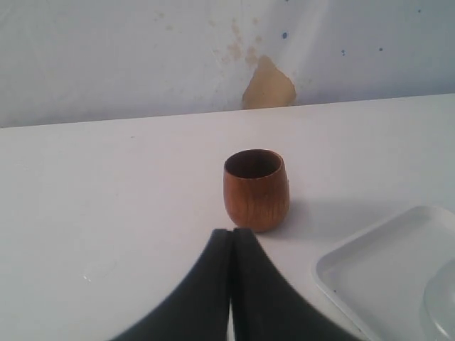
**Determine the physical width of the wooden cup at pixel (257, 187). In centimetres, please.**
7.2 cm

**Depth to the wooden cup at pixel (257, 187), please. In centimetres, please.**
36.0 cm

